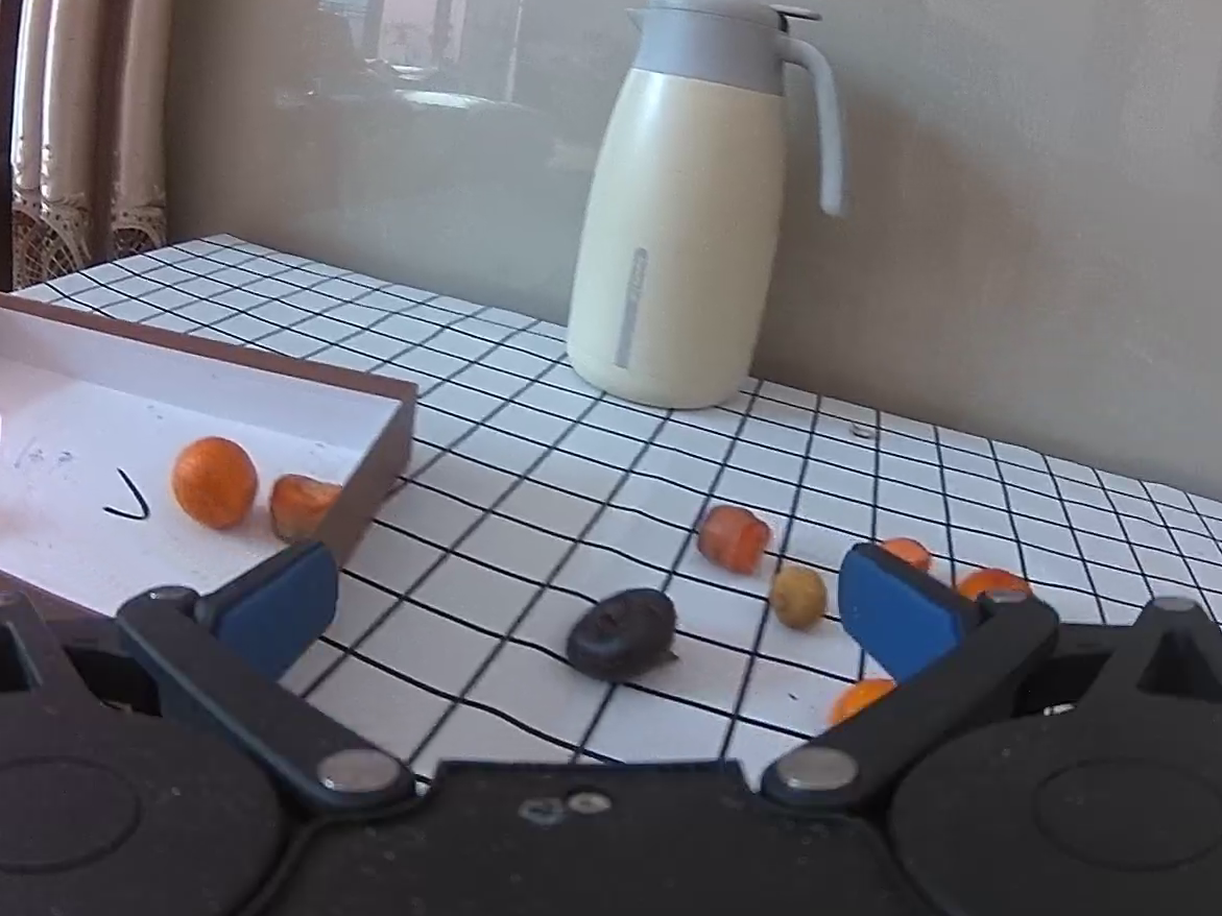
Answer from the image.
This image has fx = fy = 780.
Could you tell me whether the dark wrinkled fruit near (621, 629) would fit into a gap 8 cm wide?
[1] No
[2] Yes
2
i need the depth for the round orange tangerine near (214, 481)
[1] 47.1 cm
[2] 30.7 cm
2
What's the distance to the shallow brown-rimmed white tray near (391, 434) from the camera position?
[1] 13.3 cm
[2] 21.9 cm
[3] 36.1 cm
3
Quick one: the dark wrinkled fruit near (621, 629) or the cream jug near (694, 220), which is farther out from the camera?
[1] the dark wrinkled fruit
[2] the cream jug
2
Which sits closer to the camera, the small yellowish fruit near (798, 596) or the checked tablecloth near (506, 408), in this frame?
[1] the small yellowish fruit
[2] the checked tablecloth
1
